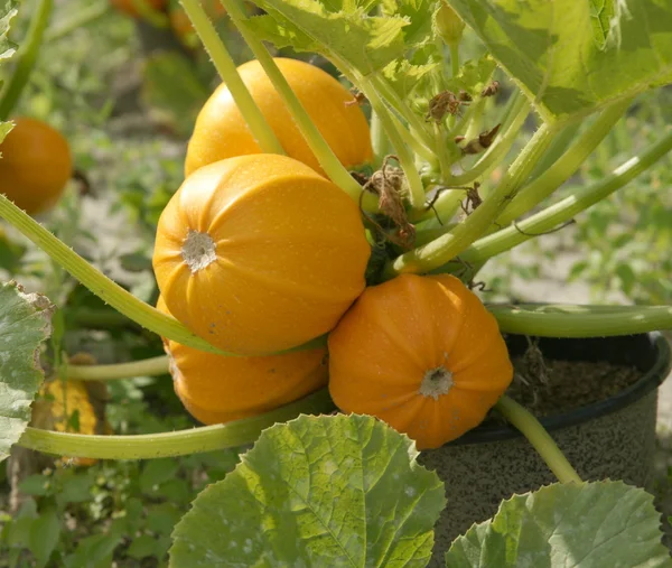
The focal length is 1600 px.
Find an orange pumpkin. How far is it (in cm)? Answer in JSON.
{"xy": [259, 254], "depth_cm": 94.4}
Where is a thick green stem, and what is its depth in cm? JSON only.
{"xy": [173, 440], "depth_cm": 98.9}
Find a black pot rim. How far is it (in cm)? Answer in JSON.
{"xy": [587, 410], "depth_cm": 97.8}
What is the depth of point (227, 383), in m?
1.02
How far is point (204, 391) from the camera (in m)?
1.02
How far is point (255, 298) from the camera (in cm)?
94.9
